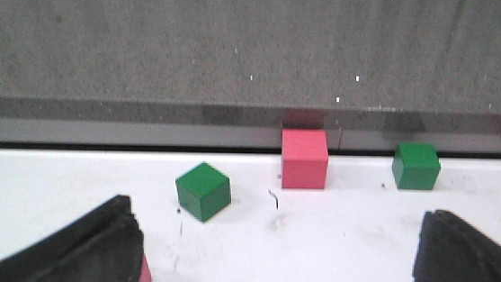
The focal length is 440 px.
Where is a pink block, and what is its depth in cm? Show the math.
Position in the image: (304, 147)
Edges: (304, 130), (304, 188)
Size in pixels = 188 - 130 = 58 px
True size ~ 8.0 cm
Distance from the camera = focal length * true size / size in pixels = 440 * 8.0 / 58 = 60.7 cm
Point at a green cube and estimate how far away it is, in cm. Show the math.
Position in the image: (202, 187)
Edges: (183, 206), (224, 175)
Size in pixels = sqrt((224 - 183)**2 + (206 - 175)**2) = 51 px
True size ~ 6.8 cm
Distance from the camera = focal length * true size / size in pixels = 440 * 6.8 / 51 = 58.7 cm
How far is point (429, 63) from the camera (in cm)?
70.5
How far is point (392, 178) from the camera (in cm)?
63.1
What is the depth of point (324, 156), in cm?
57.3
